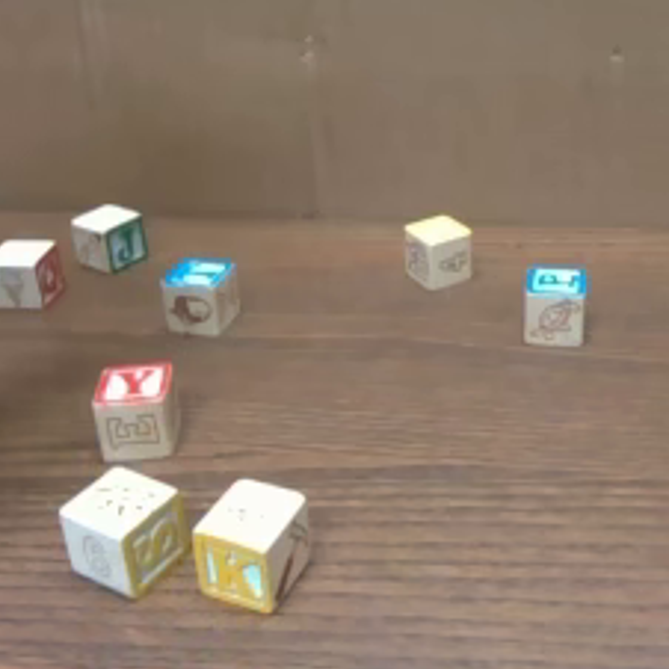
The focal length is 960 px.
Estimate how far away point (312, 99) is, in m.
0.619
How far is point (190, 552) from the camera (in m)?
0.362
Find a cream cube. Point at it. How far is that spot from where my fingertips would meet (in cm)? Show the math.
Where the fingertips would meet: pixel (439, 612), depth: about 9.5 cm
Cream cube: pixel (125, 516), depth: about 33.5 cm
Forward = object depth - fingertip depth = 33.5 - 9.5 = 24.0 cm
Right of the fingertips: about -11.0 cm
Down from the fingertips: about 5.5 cm
Total distance = sqrt(forward^2 + right^2 + down^2) = sqrt(24.0^2 + (-11.0)^2 + 5.5^2) = 27.0 cm
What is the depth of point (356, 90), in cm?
61.2
